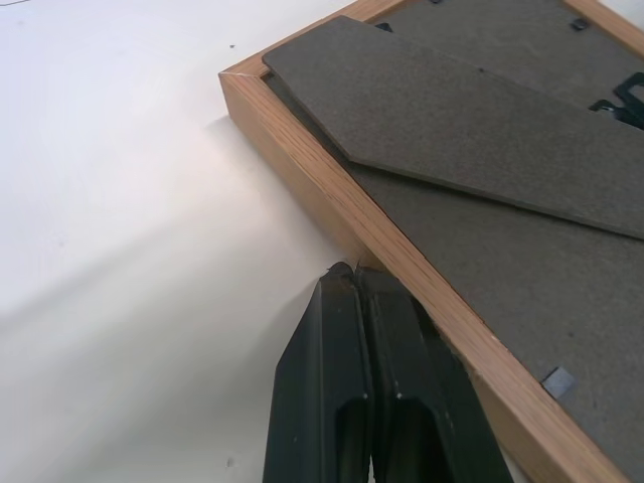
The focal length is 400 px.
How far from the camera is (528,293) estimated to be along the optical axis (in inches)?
3.64

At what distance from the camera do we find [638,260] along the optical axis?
100 mm

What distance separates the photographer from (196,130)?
0.13 meters

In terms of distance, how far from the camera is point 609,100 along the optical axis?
5.00 inches

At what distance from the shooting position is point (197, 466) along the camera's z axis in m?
0.09

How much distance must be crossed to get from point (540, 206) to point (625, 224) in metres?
0.02

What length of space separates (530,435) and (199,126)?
0.12 metres

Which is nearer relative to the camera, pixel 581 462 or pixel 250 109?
pixel 581 462

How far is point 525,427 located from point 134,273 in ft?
0.33

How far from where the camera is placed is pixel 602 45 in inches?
5.47

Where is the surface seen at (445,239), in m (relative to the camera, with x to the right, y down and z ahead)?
(0.030, -0.001, 0.095)

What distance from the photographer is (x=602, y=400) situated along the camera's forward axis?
0.08 meters

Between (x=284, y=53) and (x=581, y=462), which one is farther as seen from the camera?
(x=284, y=53)

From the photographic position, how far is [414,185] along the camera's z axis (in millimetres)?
100

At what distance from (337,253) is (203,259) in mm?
38

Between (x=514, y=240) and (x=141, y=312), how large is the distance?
0.10 meters

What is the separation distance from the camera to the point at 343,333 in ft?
0.21

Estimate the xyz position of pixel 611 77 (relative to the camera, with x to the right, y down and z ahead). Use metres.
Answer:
(0.098, -0.056, 0.132)

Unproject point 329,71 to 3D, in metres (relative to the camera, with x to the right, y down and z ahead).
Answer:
(0.002, -0.047, 0.109)

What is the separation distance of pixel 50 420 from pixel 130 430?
1.8 cm

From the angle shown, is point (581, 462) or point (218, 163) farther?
point (218, 163)
